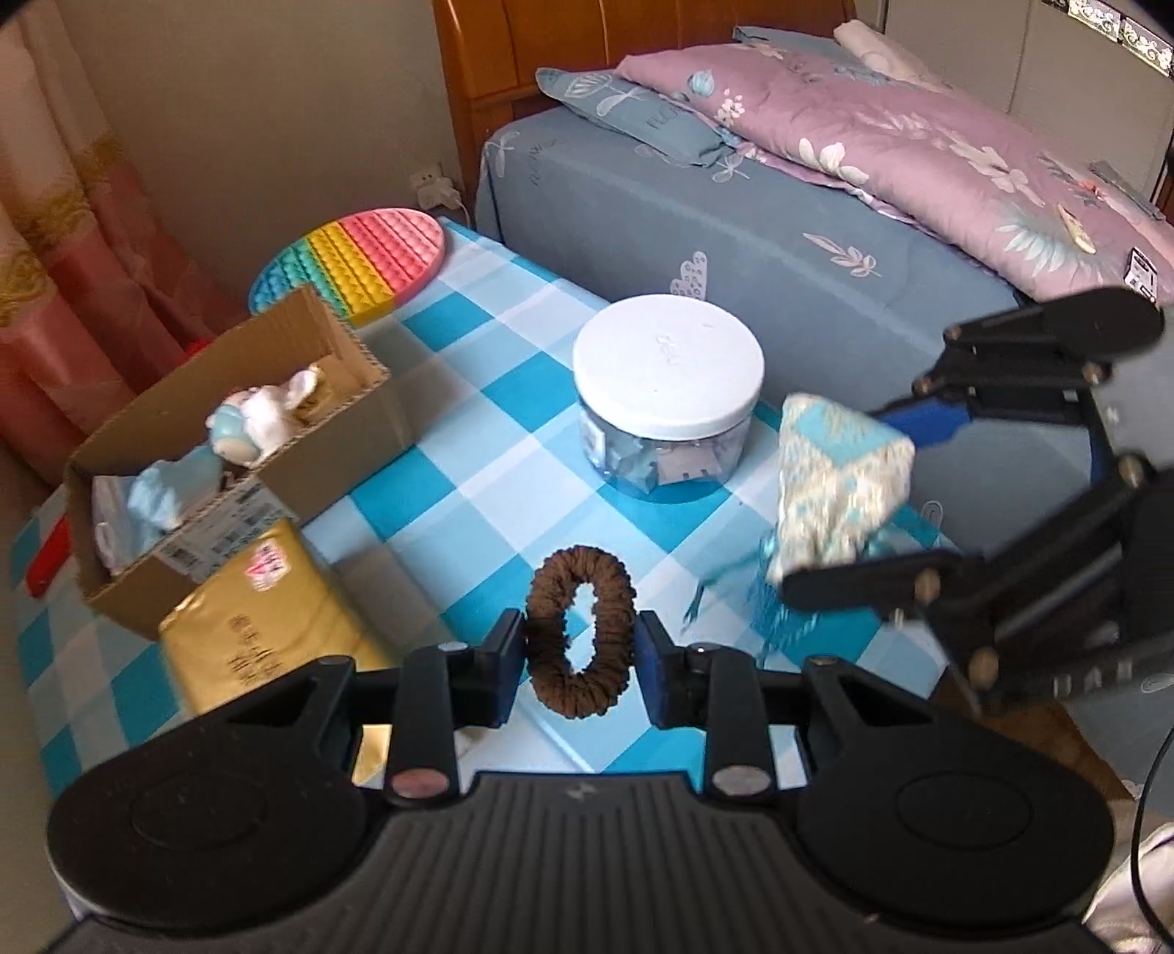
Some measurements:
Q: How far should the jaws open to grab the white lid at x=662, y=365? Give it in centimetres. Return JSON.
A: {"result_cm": 9.6}
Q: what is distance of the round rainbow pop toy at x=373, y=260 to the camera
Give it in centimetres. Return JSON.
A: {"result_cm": 44.5}
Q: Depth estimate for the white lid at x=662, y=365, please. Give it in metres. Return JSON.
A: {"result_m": 0.265}
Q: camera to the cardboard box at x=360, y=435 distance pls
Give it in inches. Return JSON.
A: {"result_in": 11.5}
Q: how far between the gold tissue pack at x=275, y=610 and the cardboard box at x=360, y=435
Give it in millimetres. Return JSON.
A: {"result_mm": 119}
